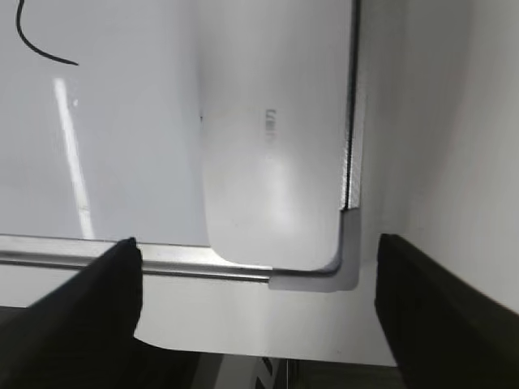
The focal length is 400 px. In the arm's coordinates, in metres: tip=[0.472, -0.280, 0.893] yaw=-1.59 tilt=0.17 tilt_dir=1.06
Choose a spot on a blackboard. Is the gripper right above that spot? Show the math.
Blackboard: at (105, 147)
Where the gripper would land: (275, 192)
Gap right in the picture ≈ -0.095 m
Gap up in the picture ≈ 0.008 m
Picture right, in the arm's axes = (cos(yaw), sin(yaw)) = (cos(-1.59), sin(-1.59)) = (-0.019, -1.000)
Picture up, in the arm's axes = (-sin(yaw), cos(yaw)) = (1.000, -0.019)
Move = gap right * picture right + gap up * picture up = -0.095 * (-0.019, -1.000) + 0.008 * (1.000, -0.019) = (0.010, 0.095) m
New position = tip + move = (0.472, -0.280) + (0.010, 0.095) = (0.482, -0.185) m
Length of the move = sqrt(0.010^2 + 0.095^2) = 0.096 m
Lined up (within 0.02 m)? 0.096 >= 0.02, so no
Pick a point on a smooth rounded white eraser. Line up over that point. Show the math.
Smooth rounded white eraser: at (272, 138)
Where the gripper would land: (275, 192)
Gap right in the picture ≈ -0.002 m
Gap up in the picture ≈ 0.025 m
Picture right, in the arm's axes = (cos(yaw), sin(yaw)) = (cos(-1.59), sin(-1.59)) = (-0.019, -1.000)
Picture up, in the arm's axes = (-sin(yaw), cos(yaw)) = (1.000, -0.019)
Move = gap right * picture right + gap up * picture up = -0.002 * (-0.019, -1.000) + 0.025 * (1.000, -0.019) = (0.025, 0.002) m
New position = tip + move = (0.472, -0.280) + (0.025, 0.002) = (0.497, -0.278) m
Length of the move = sqrt(0.025^2 + 0.002^2) = 0.025 m
Lined up already (within 0.02 m)? 0.025 >= 0.02, so no
